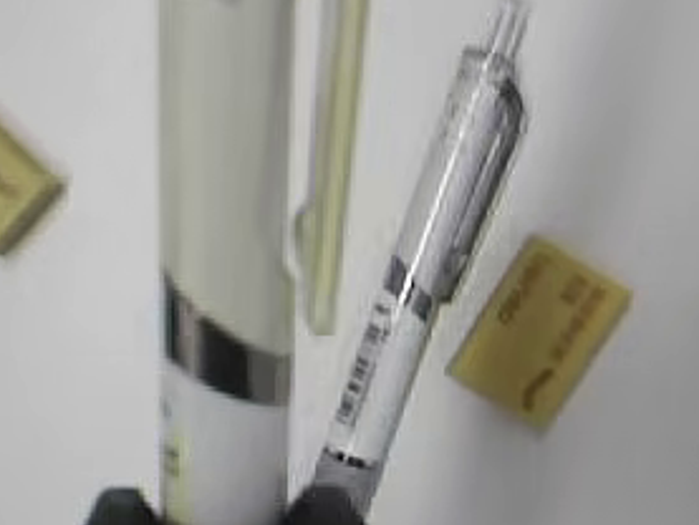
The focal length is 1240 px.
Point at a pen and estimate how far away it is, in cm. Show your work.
Location: (483, 117)
Edges: (398, 240), (467, 265)
Span in pixels = √((467 − 398)² + (265 − 240)²) = 73 px
True span ≈ 1.5 cm
Distance = focal length × true span ÷ span in pixels = 1240 × 1.5 ÷ 73 = 25.5 cm
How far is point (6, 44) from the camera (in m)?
0.255
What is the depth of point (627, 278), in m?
0.242
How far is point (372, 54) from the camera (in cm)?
24.4
